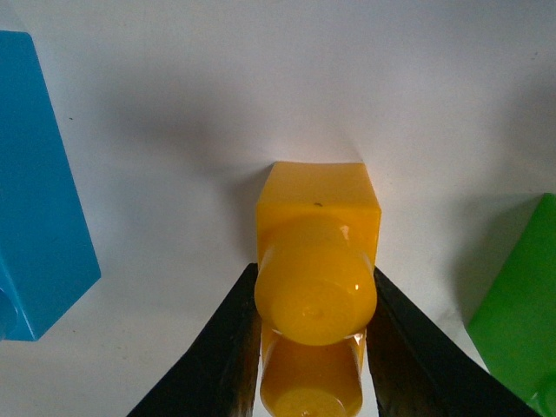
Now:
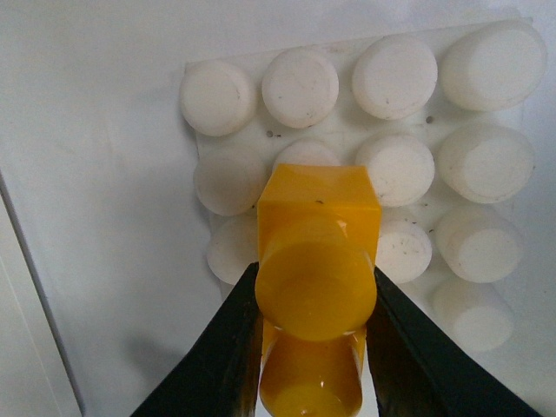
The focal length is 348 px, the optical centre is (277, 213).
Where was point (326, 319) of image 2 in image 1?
moved
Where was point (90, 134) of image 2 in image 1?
out of view
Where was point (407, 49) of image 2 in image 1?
out of view
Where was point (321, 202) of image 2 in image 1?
moved
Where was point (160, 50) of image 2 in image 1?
out of view
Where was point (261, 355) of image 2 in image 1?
moved
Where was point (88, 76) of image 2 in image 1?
out of view
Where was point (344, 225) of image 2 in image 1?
moved
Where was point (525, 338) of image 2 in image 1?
out of view
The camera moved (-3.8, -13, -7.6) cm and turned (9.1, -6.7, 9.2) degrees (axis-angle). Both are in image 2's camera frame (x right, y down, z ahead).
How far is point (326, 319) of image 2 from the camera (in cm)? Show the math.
Match in image 1: it moved, so can't triangulate
Estimated depth ≈ 7.5 cm
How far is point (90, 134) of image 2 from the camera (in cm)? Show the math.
Match in image 1: out of view, so can't triangulate
Estimated depth ≈ 16.0 cm
